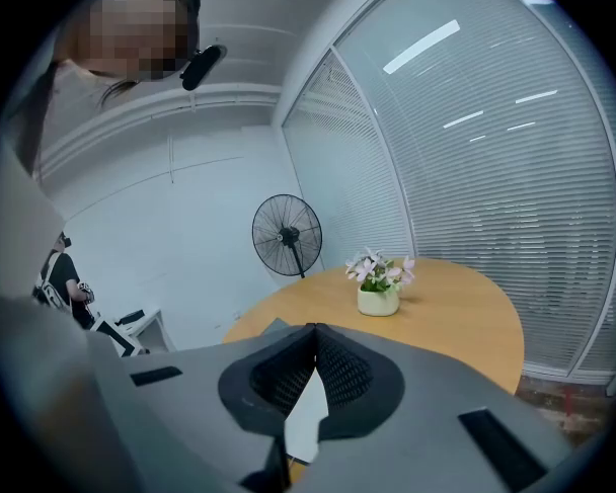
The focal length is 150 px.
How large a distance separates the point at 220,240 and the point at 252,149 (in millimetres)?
1213

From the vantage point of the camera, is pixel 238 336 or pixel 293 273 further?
pixel 293 273

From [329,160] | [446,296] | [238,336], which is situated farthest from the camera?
[329,160]

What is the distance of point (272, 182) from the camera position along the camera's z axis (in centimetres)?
179.5

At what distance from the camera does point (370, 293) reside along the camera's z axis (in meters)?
0.401

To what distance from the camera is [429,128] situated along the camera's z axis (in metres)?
0.509

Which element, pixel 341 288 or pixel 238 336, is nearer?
pixel 238 336

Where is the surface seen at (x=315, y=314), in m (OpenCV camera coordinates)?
(0.026, 0.242, 0.517)

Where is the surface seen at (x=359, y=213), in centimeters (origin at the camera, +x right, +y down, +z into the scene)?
(38.4, -25.3, 109.9)

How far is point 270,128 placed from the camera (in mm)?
1817

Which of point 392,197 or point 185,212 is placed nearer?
point 392,197

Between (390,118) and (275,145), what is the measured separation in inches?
63.85

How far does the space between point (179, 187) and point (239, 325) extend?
1718 millimetres

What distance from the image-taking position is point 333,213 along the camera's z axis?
1347 millimetres

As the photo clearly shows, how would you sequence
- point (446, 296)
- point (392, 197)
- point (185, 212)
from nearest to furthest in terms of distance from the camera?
point (446, 296) < point (392, 197) < point (185, 212)

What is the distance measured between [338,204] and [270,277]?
3.677 ft

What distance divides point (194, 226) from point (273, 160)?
1.239 metres

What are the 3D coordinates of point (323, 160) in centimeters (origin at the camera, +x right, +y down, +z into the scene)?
(13.3, -75.9, 123.7)

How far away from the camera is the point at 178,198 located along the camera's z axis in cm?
137.7

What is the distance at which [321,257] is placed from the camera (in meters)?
1.773

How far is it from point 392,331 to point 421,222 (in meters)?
0.677

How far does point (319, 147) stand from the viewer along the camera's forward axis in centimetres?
122.4

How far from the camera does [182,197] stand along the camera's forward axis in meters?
1.396
